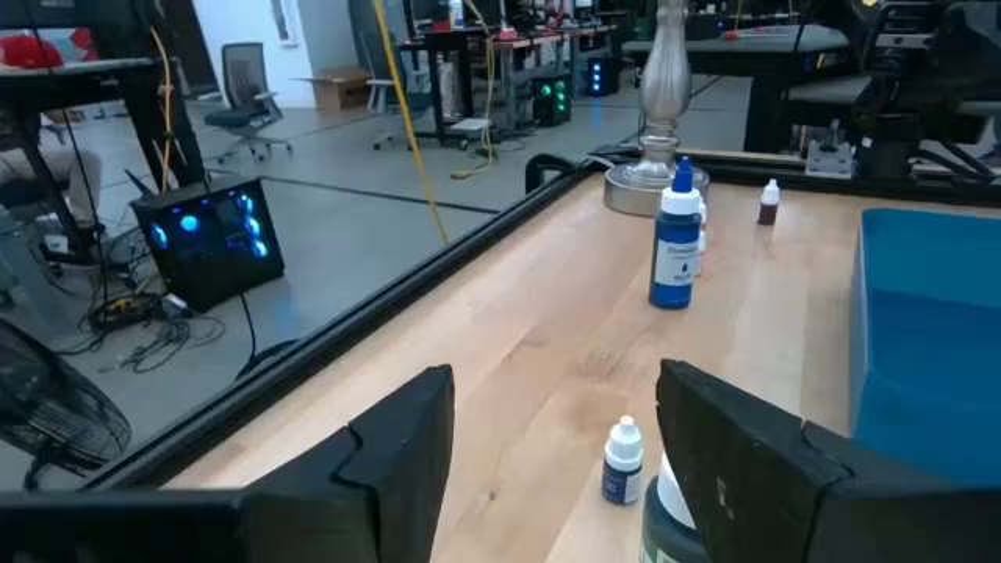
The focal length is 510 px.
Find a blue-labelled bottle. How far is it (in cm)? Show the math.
Location: (676, 240)
Opposite edges: (670, 306), (683, 158)
Apparent size = sqrt((683 - 670)^2 + (306 - 158)^2) = 149 px
Real size: about 11.4 cm
Distance from the camera = focal length * real size / apparent size = 510 * 11.4 / 149 = 39.0 cm
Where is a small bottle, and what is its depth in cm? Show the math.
Location: (623, 448)
Opposite edges: (620, 502), (626, 416)
Apparent size = sqrt((626 - 620)^2 + (502 - 416)^2) = 86 px
Real size: about 4.3 cm
Distance from the camera = focal length * real size / apparent size = 510 * 4.3 / 86 = 25.5 cm
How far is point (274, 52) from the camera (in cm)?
414.6
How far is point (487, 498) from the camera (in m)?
0.250
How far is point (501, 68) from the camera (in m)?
3.309
